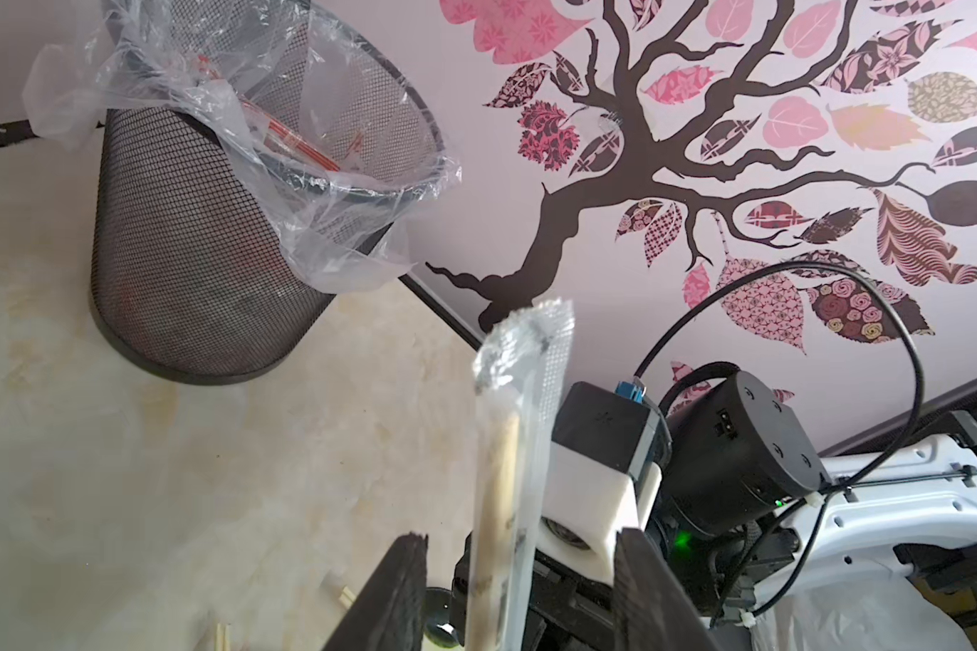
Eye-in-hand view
The bin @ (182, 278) lies to the gripper's left.
Projected onto the approach axis, the distance from the fingertips to the bin comes to 26 cm.
